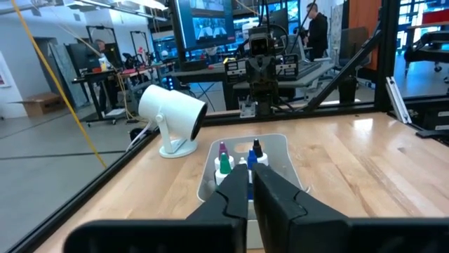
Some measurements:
lateral correction for the pale grey tray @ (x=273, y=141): Right: 80 mm
the pale grey tray camera depth: 435 mm
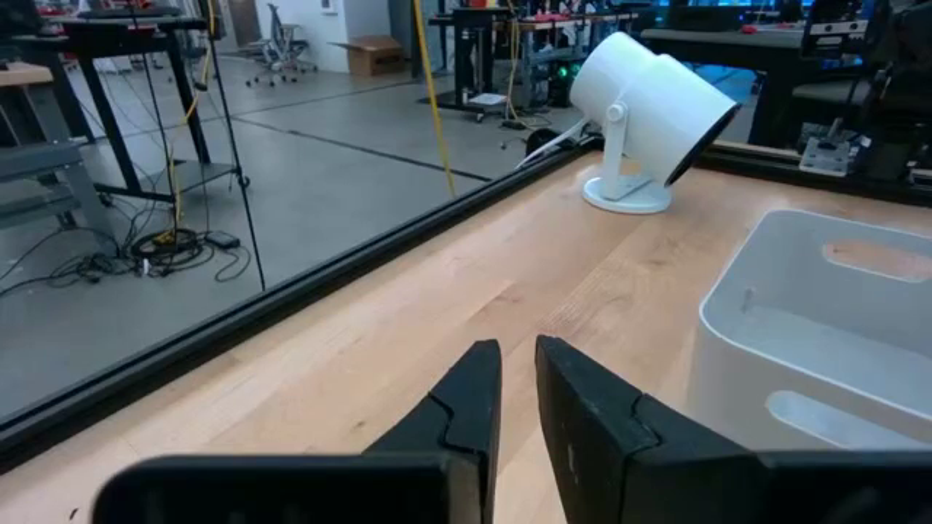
lateral correction for the white lamp: Right: 182 mm
the white lamp camera depth: 474 mm
